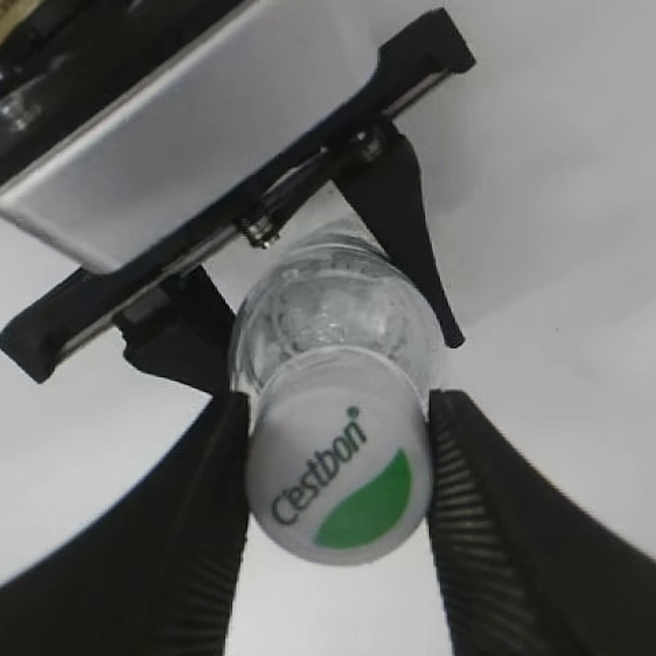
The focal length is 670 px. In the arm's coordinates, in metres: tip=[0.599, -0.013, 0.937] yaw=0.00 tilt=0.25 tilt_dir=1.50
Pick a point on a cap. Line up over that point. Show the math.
Cap: pixel (342, 470)
Going straight down, the gripper lands at: (341, 443)
Offset right in the image ≈ -0.001 m
Offset up in the image ≈ 0.002 m
Image right, in the arm's axes = (cos(yaw), sin(yaw)) = (cos(0.00), sin(0.00)) = (1.000, 0.000)
Image up, in the arm's axes = (-sin(yaw), cos(yaw)) = (0.000, 1.000)
Move = offset right * image right + offset up * image up = -0.001 * (1.000, 0.000) + 0.002 * (0.000, 1.000) = (-0.001, 0.002) m
Target = tip + move = (0.599, -0.013) + (-0.001, 0.002) = (0.598, -0.011) m
Length of the move = sqrt((-0.001)^2 + 0.002^2) = 0.002 m
Lined up already (within 0.02 m)? 0.002 < 0.02, so yes
